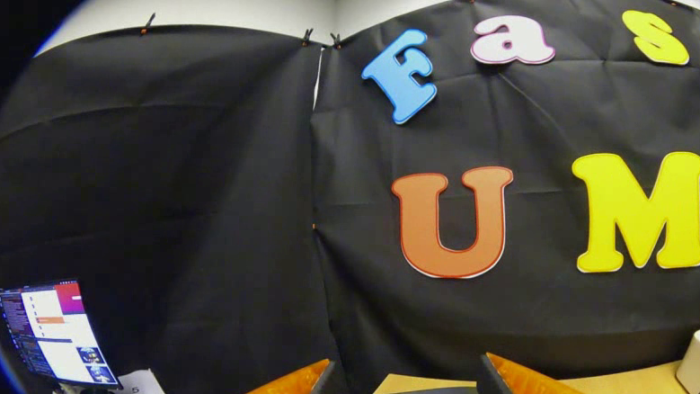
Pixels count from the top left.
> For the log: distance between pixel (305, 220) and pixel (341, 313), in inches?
~13.4in
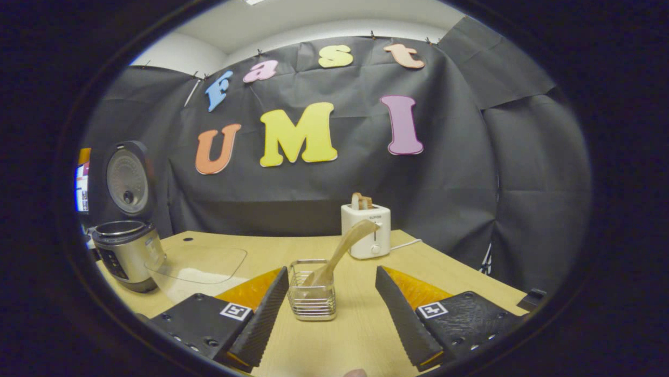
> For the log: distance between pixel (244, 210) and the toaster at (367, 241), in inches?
~23.9in
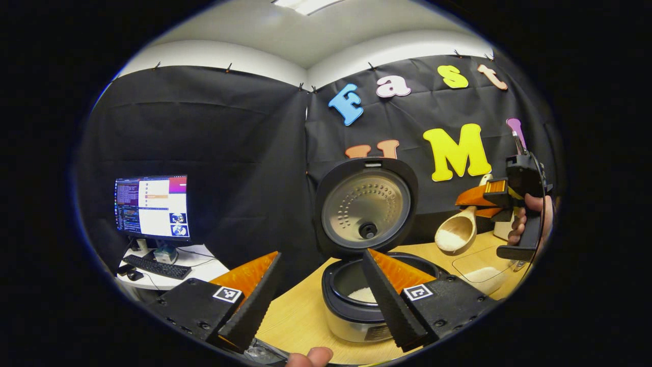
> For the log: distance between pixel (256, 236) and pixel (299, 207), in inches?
~12.5in
